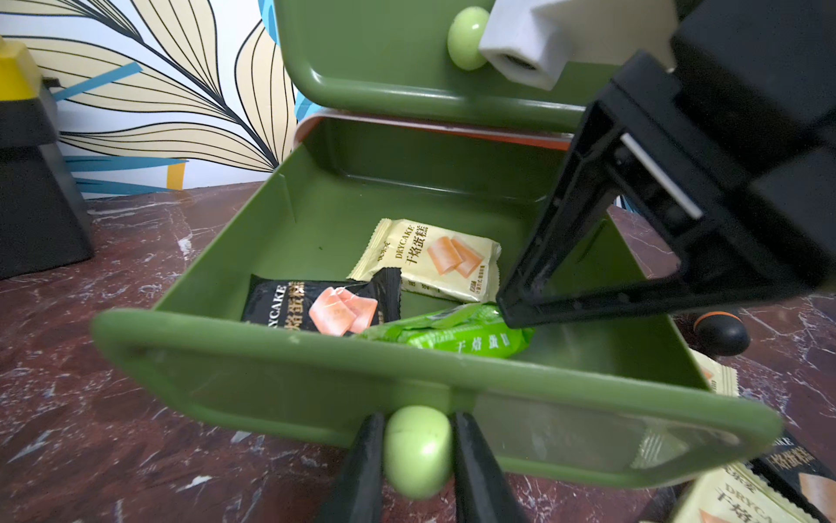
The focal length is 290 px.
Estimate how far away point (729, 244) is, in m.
0.07
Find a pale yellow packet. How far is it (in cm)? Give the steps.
Position in the image: (445, 260)
Endpoints: (366, 246), (498, 274)
Size in the image = √((498 - 366)² + (274 - 246)²) = 135 px
Physical size ≈ 8.3 cm
Distance from the camera = focal length × physical size / size in the image = 290 × 8.3 / 135 = 17.8 cm
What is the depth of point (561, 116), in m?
0.17
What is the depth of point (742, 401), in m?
0.08
